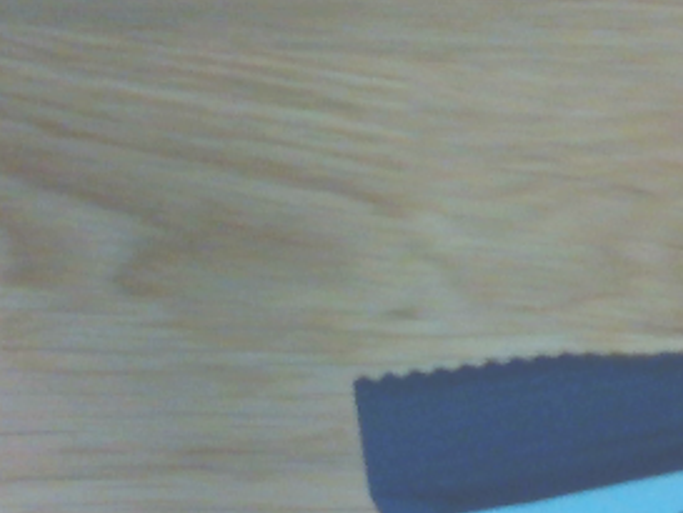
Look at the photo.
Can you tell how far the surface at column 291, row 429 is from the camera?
27.7 cm
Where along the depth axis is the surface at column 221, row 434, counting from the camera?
27.7 cm
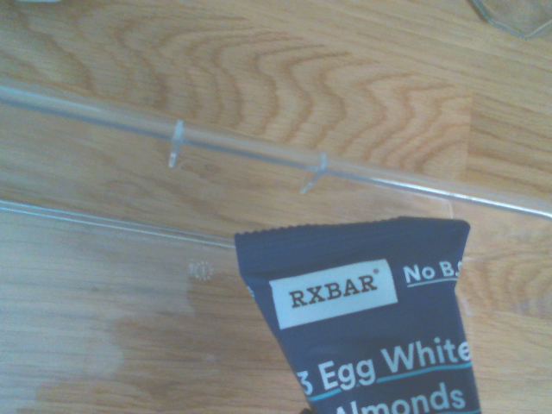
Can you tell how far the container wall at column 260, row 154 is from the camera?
21.4 cm
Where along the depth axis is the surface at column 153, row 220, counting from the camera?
19.8 cm
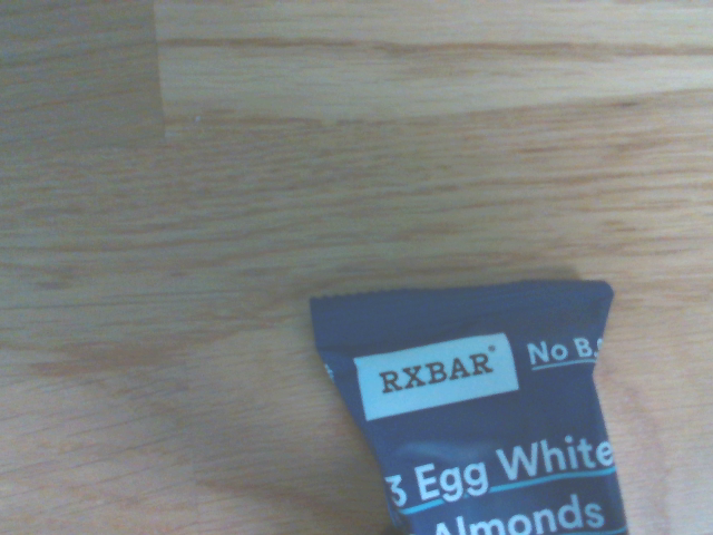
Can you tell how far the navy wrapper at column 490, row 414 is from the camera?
14.2 cm
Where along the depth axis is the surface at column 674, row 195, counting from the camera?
16.3 cm
